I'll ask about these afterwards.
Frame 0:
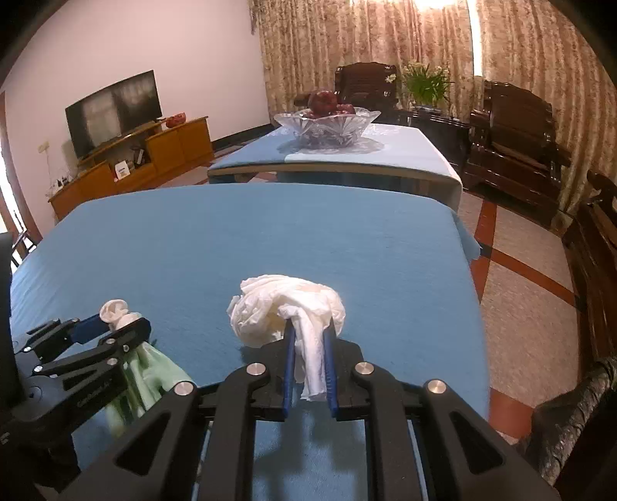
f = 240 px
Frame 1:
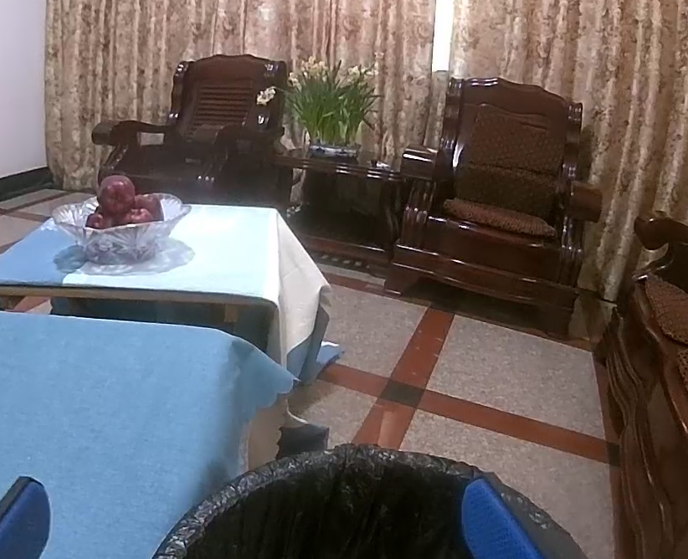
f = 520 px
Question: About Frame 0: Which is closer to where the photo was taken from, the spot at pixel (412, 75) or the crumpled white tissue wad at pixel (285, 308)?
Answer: Between the spot at pixel (412, 75) and the crumpled white tissue wad at pixel (285, 308), the one that comes first in depth is the crumpled white tissue wad at pixel (285, 308).

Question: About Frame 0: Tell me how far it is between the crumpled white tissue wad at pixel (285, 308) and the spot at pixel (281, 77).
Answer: From the crumpled white tissue wad at pixel (285, 308) to the spot at pixel (281, 77) it is 3.85 m.

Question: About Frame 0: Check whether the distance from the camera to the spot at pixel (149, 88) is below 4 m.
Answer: yes

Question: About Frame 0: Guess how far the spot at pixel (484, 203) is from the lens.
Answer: In camera coordinates, the spot at pixel (484, 203) has a depth of 1.27 m.

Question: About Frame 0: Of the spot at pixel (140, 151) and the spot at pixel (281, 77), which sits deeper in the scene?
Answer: Of the two, the spot at pixel (140, 151) and the spot at pixel (281, 77), the farther is the spot at pixel (281, 77).

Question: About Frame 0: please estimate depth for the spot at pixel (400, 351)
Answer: The camera is separated from the spot at pixel (400, 351) by 0.15 m.

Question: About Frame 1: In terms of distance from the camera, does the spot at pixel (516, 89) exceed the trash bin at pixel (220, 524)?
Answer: yes

